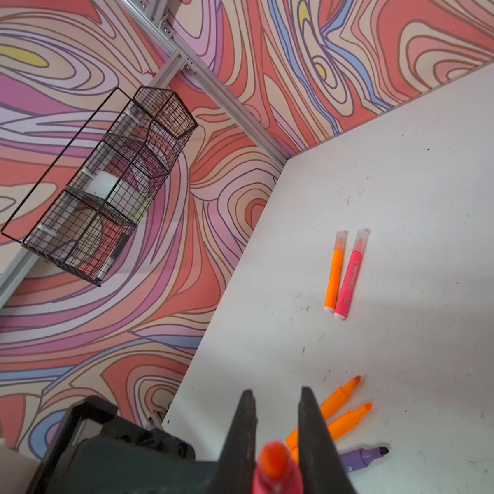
Input: Along the gripper's pointing direction, how far is the fingertip plane from the orange pen at [332, 294] (centimeters)? Roughly is fine.
Output: 28 centimeters
Input: Measure how far the translucent pen cap at [362, 235] is from the gripper's fingertips. (in centimeters) Roughly is fine.
Output: 38 centimeters
Input: sideways offset the orange pen at [332, 294] vs gripper
(in centimeters) Roughly is fine.
Output: right: 8 centimeters
